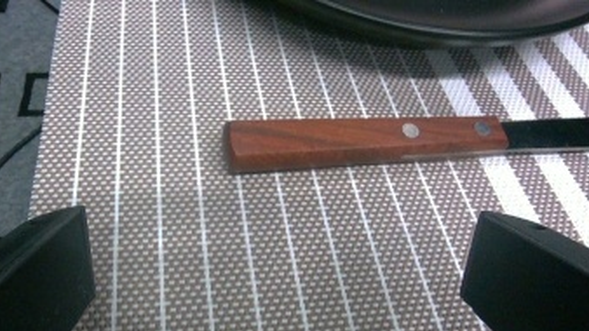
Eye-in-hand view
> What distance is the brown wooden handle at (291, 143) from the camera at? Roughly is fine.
Estimated at 5 inches.
